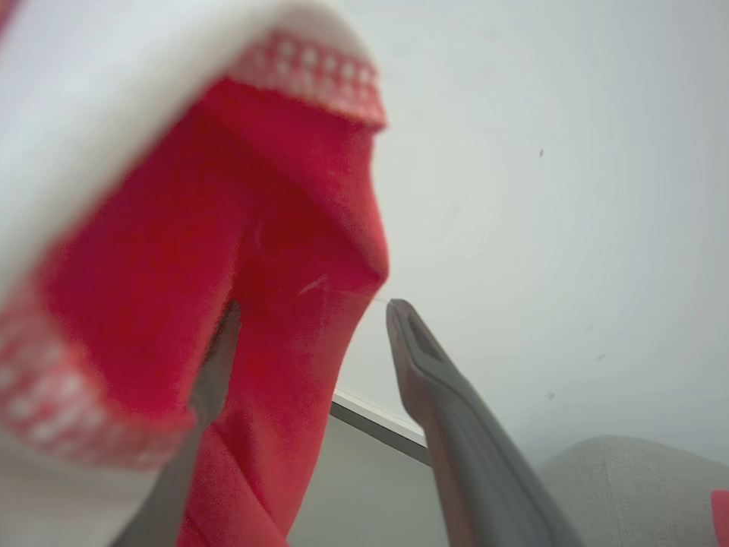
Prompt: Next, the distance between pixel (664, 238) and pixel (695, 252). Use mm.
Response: around 37 mm

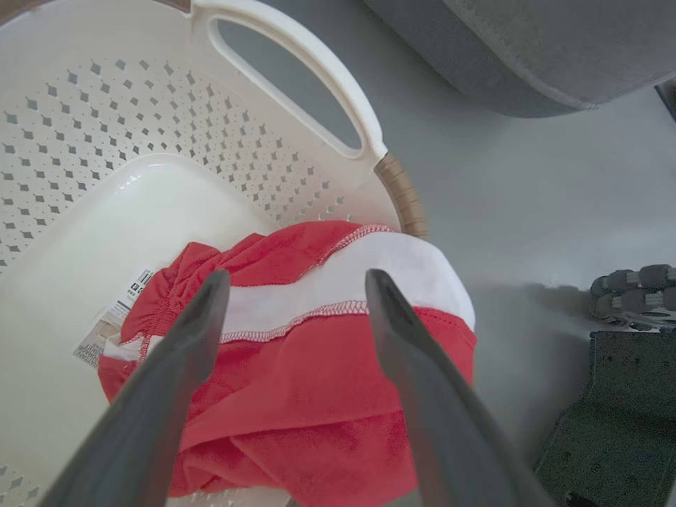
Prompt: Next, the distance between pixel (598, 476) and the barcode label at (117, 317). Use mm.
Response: around 371 mm

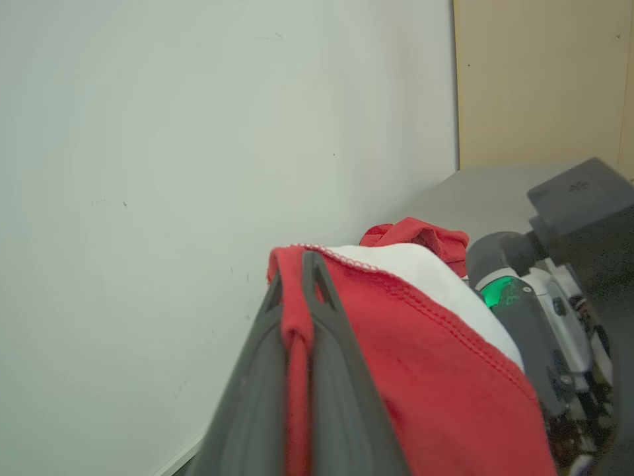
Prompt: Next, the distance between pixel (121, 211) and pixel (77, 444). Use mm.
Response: around 415 mm

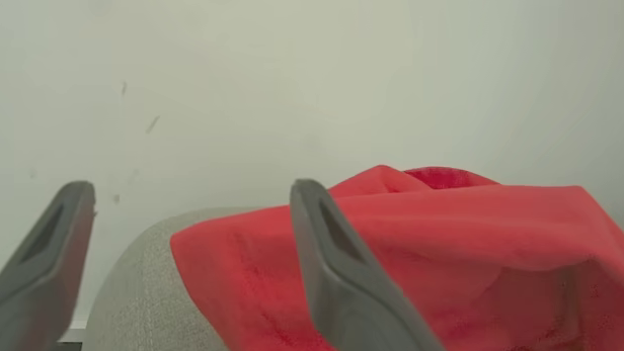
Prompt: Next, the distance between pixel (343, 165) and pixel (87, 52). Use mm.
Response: around 296 mm

